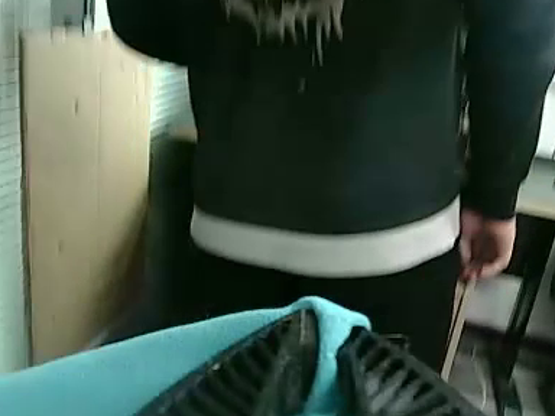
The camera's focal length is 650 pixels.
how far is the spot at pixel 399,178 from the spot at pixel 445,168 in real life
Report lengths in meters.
0.068 m.
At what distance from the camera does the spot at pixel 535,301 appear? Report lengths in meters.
2.248 m.
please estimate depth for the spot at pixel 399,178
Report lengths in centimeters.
74.7 cm.
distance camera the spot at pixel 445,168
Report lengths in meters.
0.772 m.
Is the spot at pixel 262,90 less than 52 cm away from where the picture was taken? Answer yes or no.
No.
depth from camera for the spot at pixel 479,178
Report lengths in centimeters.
78.4 cm.
